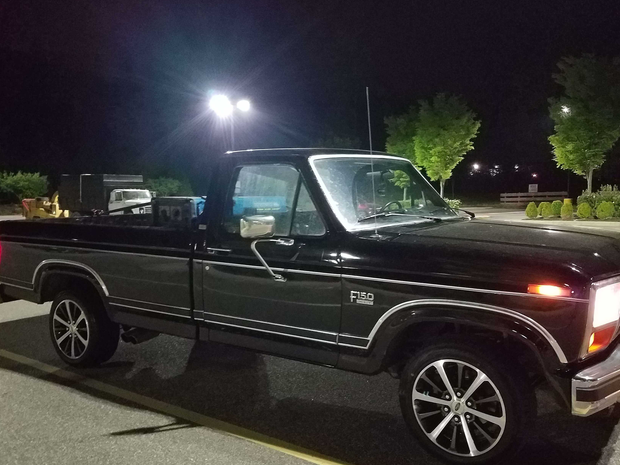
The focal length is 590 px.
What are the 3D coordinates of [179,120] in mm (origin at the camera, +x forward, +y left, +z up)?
(50426, 11087, 9502)

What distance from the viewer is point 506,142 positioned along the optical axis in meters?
57.8

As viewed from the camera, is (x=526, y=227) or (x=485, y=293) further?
(x=526, y=227)

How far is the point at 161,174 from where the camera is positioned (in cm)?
4397

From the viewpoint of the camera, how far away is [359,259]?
397 centimetres

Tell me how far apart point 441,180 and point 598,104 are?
811 cm

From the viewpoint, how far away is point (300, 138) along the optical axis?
1887 inches

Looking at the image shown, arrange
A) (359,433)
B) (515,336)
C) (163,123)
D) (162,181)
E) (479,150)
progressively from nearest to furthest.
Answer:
1. (515,336)
2. (359,433)
3. (162,181)
4. (163,123)
5. (479,150)

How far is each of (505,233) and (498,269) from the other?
780 mm

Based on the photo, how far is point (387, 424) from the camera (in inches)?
174

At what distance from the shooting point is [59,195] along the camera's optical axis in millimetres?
21227

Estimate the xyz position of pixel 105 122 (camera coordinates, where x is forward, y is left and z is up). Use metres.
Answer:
(49.98, 17.19, 9.24)

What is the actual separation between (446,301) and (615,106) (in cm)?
2645

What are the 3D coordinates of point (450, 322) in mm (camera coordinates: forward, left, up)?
(3743, -892, -572)

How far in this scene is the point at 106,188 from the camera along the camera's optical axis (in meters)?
21.2

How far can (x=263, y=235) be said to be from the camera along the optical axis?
13.2 ft

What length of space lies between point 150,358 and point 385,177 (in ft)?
10.2

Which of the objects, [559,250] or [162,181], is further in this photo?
[162,181]

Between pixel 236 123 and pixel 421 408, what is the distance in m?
33.1

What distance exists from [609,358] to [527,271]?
729 mm

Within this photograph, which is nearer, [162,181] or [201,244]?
[201,244]

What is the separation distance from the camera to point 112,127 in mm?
49727

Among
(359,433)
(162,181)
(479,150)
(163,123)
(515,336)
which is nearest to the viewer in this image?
(515,336)
